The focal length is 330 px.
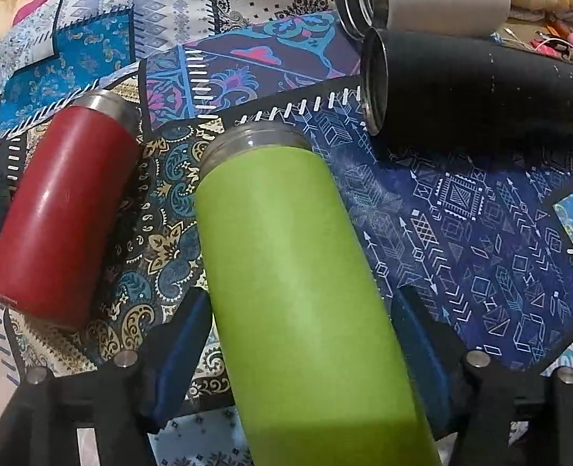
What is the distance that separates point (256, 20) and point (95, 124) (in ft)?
1.140

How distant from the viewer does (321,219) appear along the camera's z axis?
109 millimetres

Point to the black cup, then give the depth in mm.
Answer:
(485, 94), 138 mm

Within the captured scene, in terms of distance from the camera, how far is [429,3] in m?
0.167

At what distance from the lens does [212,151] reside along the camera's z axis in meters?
0.128

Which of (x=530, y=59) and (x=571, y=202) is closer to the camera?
(x=530, y=59)

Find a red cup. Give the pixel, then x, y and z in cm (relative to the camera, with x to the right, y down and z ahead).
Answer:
[61,212], at (-10.4, -0.7, 12.6)

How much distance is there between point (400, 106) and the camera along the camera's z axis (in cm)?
14.6

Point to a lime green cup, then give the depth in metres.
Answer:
(303, 303), 0.094 metres

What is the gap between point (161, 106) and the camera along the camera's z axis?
0.206 m

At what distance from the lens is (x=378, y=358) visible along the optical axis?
0.290ft

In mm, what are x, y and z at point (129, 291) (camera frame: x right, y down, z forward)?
(-82, 31, 158)

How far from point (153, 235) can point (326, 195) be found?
4.08 inches

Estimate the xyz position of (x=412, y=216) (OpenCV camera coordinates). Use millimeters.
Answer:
(67, -8, 167)

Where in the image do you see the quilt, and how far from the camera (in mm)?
[480,234], 161 mm

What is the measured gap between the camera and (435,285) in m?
0.151

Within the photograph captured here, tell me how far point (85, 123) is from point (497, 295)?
0.232 metres

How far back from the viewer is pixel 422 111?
5.81 inches

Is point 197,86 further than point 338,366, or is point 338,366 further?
point 197,86

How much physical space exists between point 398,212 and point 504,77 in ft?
0.320
